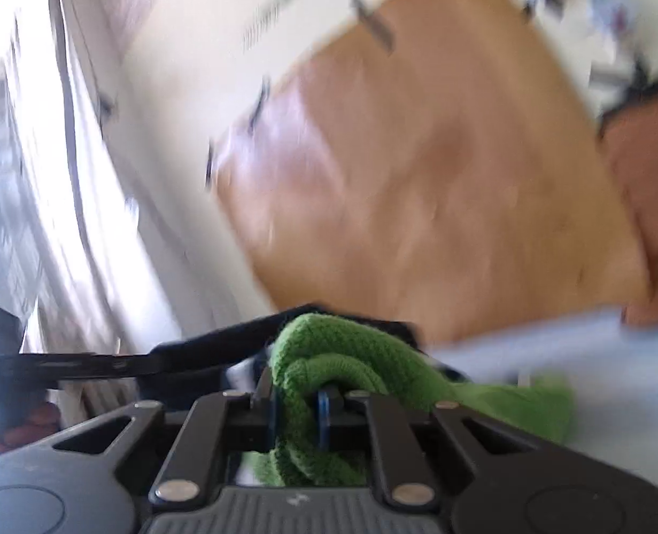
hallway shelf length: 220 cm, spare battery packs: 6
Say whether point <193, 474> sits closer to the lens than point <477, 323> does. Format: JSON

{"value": true}

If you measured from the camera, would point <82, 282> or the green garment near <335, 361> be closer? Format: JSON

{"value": "green garment near <335, 361>"}

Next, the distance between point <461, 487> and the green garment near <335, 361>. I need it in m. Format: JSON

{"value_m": 0.060}

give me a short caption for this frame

Gripper holding green knit fabric in front of a wall with brown paper taped to it.

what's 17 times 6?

17 times 6 is 102.

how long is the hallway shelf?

The hallway shelf is 220 cm long.

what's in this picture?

A dark gripper is holding a bunched piece of green knitted fabric, with some dark material behind it and a big sheet of brown paper taped to a pale wall.

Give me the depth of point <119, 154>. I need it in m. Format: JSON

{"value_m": 1.230}

